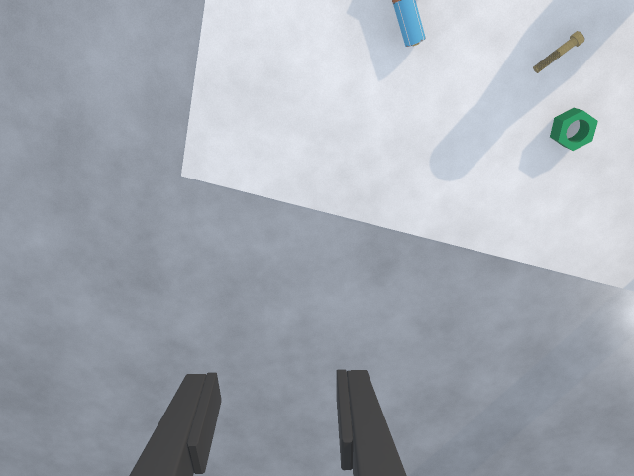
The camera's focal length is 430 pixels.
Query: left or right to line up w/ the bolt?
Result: Right
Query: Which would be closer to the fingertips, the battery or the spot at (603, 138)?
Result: The battery
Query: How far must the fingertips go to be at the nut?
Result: 32.4 centimetres
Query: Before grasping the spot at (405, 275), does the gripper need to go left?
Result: No
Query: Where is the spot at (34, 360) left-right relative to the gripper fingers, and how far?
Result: Left 27.3 centimetres
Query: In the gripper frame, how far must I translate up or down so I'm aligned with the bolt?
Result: Up 6.2 centimetres
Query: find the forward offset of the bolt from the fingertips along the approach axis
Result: 24.6 centimetres
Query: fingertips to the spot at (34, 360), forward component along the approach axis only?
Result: 25.3 centimetres
